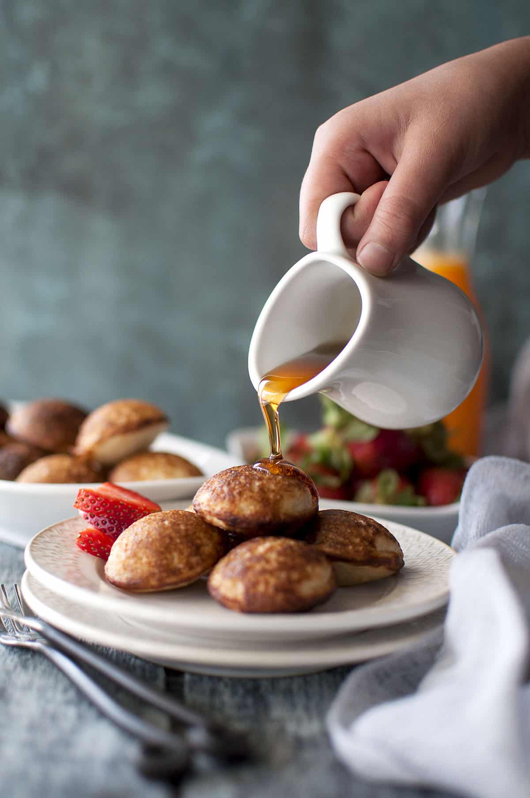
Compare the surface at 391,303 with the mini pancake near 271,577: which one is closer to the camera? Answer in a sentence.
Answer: Of the mini pancake near 271,577 and the surface at 391,303, the one nearer the lens is the mini pancake near 271,577.
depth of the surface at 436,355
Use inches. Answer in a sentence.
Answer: In this image, the depth of the surface at 436,355 is roughly 21.5 in.
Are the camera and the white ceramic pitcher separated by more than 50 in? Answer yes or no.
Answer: no
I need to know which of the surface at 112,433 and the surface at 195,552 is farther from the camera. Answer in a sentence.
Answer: Checking the surface at 112,433 against the surface at 195,552, the farther from the camera turns out to be the surface at 112,433.
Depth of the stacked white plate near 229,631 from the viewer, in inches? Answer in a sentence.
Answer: In this image, the depth of the stacked white plate near 229,631 is roughly 17.7 in.
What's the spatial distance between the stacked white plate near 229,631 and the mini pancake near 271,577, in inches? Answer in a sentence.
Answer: The straight-line distance between the stacked white plate near 229,631 and the mini pancake near 271,577 is 1.1 in.
